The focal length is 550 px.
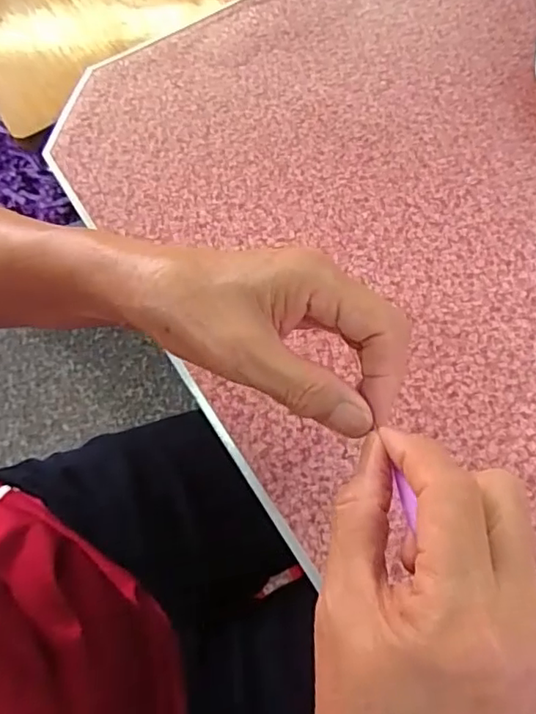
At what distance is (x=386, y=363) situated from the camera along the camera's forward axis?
0.783 ft

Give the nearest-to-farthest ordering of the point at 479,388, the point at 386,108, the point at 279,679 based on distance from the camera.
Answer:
the point at 479,388, the point at 386,108, the point at 279,679

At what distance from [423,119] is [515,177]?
0.086 metres

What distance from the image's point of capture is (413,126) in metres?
0.391

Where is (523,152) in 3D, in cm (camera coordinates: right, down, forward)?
(19.1, -15.3, 36.7)

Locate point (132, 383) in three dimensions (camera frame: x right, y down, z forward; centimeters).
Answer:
(-25.0, 2.9, 115.9)

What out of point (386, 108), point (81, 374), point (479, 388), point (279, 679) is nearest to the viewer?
point (479, 388)

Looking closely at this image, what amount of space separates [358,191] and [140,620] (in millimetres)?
327

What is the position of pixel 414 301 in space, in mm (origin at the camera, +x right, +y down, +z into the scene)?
(96, -39, 345)

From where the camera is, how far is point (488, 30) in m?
0.411

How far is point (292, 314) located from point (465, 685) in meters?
0.137

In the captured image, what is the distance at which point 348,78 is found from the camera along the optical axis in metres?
0.417

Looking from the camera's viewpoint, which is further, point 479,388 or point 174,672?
point 174,672

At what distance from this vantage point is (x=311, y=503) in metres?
0.317

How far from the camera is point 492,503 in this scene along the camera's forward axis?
20.1 cm

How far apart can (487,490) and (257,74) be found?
0.375 m

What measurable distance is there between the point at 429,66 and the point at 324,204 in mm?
163

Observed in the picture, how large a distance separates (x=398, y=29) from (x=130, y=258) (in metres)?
0.340

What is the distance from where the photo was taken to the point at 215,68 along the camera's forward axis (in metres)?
0.440

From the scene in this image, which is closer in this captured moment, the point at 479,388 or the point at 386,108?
the point at 479,388

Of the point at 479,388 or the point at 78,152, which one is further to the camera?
the point at 78,152

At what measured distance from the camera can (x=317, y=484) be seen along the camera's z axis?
319 millimetres

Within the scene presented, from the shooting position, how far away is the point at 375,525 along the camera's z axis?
218 mm
